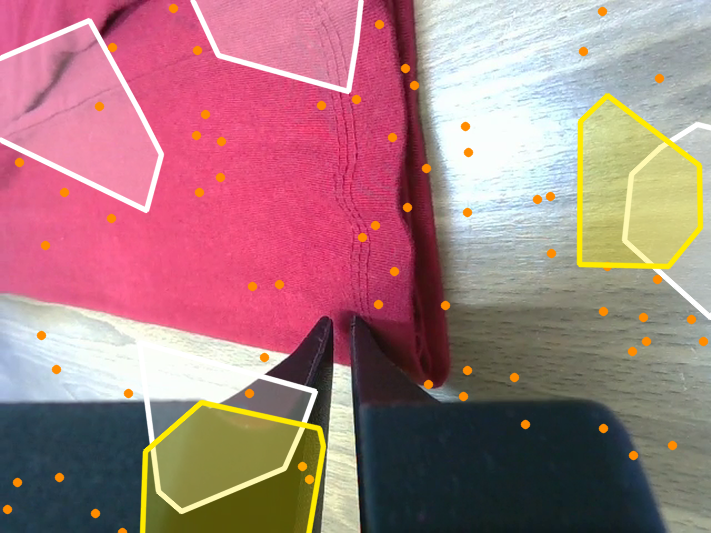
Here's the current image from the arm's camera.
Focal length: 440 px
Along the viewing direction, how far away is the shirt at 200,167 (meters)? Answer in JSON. {"answer_m": 0.180}
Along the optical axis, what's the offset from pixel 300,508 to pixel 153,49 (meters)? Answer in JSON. {"answer_m": 0.099}
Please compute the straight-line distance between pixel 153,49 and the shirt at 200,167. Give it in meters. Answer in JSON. {"answer_m": 0.052}
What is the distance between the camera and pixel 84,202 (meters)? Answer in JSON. {"answer_m": 0.257}
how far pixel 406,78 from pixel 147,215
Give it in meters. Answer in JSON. {"answer_m": 0.158}
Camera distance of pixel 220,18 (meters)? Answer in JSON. {"answer_m": 0.150}
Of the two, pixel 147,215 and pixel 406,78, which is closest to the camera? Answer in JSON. {"answer": "pixel 406,78"}
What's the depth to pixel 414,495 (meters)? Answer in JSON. {"answer_m": 0.030}
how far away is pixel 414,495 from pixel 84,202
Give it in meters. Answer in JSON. {"answer_m": 0.287}
